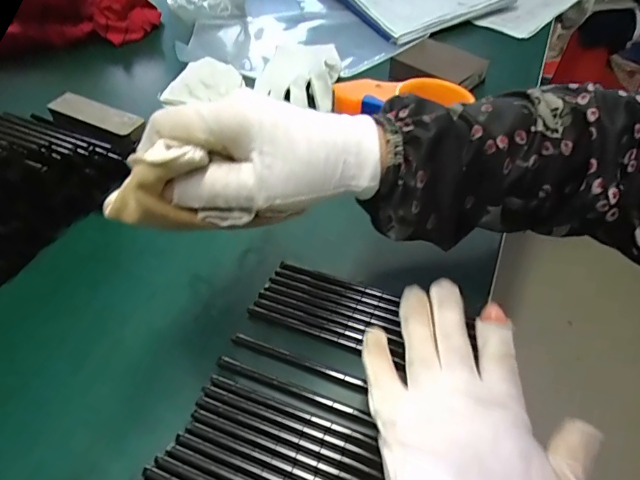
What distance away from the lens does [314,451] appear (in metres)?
0.265

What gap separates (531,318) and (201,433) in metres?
0.491

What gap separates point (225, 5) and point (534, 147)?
2.004 ft

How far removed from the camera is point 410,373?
243 millimetres

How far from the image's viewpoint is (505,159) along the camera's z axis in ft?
0.789

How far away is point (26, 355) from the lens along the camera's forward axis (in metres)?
0.329

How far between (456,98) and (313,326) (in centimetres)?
29.0

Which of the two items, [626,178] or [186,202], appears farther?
[626,178]

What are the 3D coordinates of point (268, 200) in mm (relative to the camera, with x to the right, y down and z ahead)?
(-25, -19, 213)

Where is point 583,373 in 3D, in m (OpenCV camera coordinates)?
(0.362, 0.183, 0.596)

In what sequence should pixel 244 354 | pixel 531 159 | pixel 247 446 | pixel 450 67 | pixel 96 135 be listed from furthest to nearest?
pixel 450 67
pixel 96 135
pixel 244 354
pixel 247 446
pixel 531 159

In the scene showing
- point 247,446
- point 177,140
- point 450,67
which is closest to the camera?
point 177,140

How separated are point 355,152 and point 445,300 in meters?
0.108

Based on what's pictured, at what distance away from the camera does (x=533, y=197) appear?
10.15 inches

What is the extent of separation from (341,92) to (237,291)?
0.221 metres

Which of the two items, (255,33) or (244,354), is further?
(255,33)

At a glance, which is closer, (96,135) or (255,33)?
(96,135)

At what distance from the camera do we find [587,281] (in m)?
0.548

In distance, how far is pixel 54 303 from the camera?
0.354m

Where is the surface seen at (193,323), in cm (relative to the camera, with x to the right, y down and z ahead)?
(-9.8, 6.4, 33.5)

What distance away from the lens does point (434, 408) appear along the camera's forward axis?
21.8 centimetres

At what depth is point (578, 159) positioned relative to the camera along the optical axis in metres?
0.242

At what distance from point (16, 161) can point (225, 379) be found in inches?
9.53
